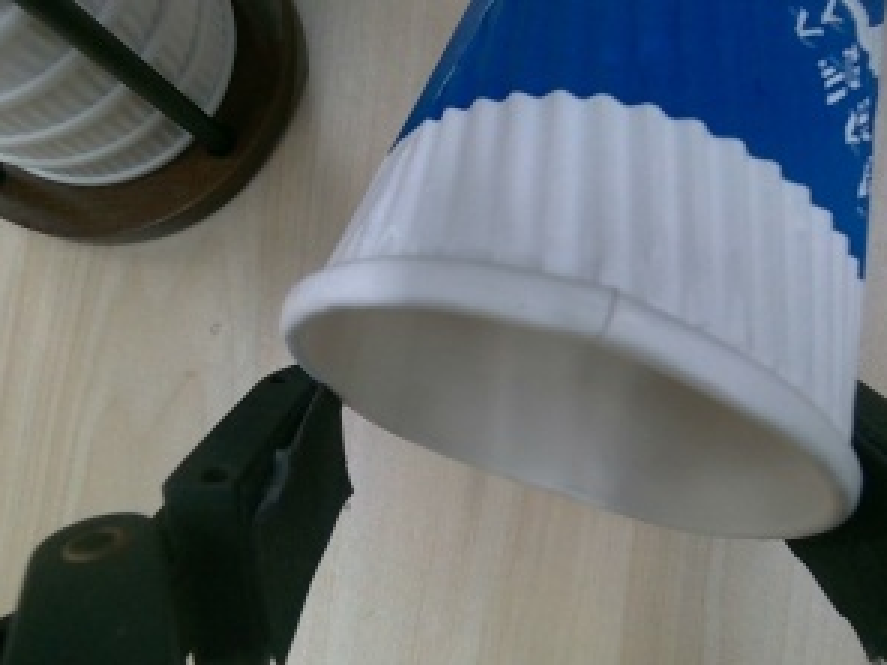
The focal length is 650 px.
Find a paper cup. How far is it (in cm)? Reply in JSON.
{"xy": [573, 313], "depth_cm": 5.2}
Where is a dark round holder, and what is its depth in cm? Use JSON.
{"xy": [133, 211], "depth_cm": 17.7}
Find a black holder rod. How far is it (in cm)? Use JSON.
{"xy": [97, 46], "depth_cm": 12.1}
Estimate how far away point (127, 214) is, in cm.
17.7
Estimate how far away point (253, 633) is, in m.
0.072
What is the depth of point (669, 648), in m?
0.180
